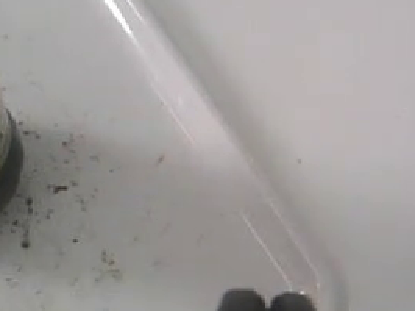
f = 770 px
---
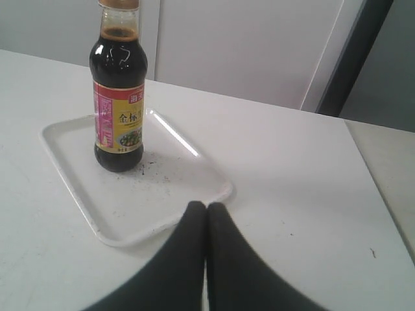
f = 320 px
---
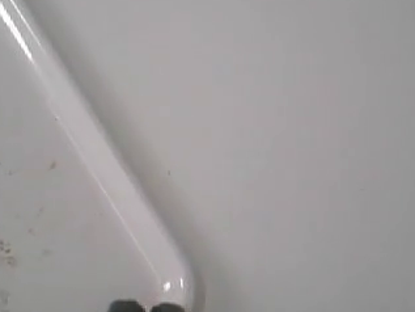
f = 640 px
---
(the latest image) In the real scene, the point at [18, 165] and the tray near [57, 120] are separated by 0.03 metres, point to point.
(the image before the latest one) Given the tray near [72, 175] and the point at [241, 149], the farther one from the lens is the point at [241, 149].
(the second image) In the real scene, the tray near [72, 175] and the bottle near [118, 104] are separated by 0.13 metres, point to point.
